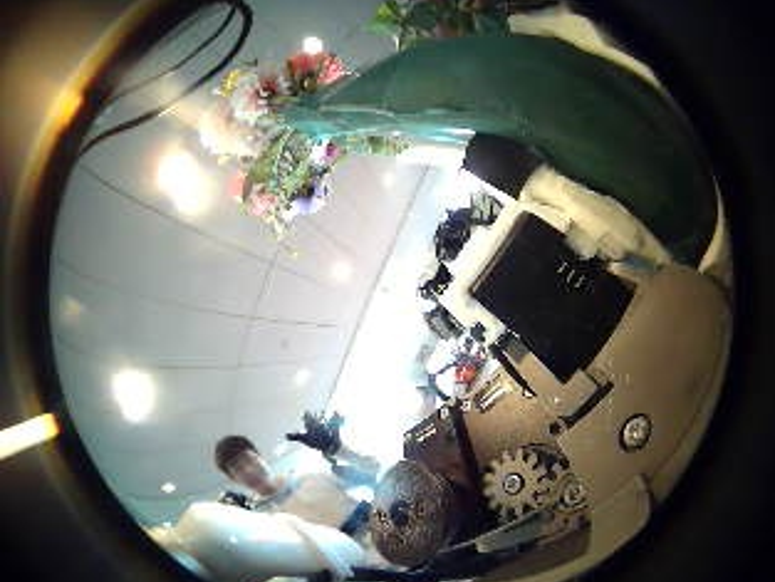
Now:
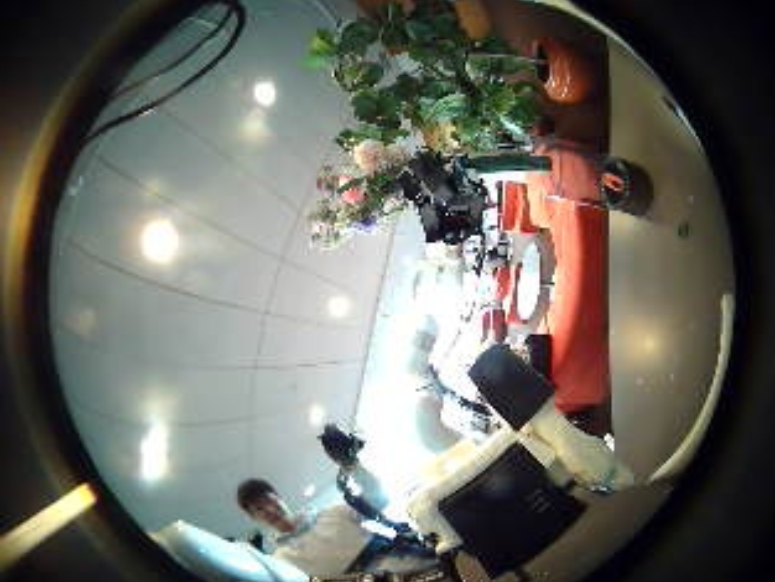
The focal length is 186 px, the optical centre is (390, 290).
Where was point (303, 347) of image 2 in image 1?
[300, 305]
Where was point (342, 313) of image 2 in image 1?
[343, 276]
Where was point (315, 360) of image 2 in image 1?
[310, 320]
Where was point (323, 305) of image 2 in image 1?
[325, 265]
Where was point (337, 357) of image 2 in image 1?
[332, 321]
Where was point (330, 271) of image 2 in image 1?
[339, 233]
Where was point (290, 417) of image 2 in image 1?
[277, 374]
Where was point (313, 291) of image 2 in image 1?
[319, 249]
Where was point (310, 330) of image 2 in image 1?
[310, 289]
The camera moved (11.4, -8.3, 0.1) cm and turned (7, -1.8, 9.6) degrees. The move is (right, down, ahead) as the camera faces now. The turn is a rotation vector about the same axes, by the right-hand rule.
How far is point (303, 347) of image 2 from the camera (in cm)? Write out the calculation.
In image 1: (300, 305)
Lens distortion: too large to triangulate
Depth by eye ≈ 200.7 cm
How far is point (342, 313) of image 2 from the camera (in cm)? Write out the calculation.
In image 1: (343, 276)
Lens distortion: small
Without the rotation = (343, 276) rotated by (-7, 1.8, -9.6) degrees = (349, 306)
Parallax in x = 349 - 342 = 7 px, too small to triangulate
Depth by eye ≈ 264.2 cm
